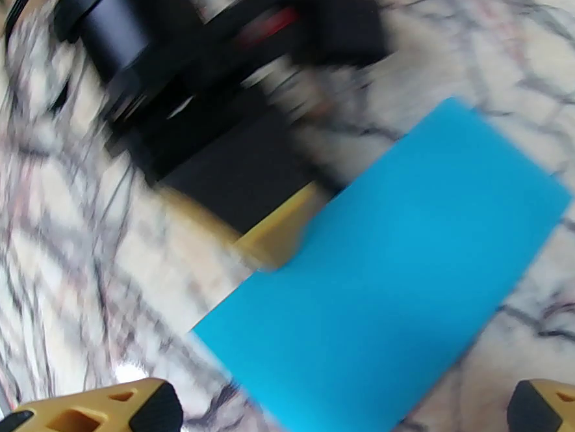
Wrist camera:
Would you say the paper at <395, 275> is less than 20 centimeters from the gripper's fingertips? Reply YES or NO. YES
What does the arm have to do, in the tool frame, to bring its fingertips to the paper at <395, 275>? right by 2.1 centimeters; down by 5.4 centimeters; forward by 11.6 centimeters
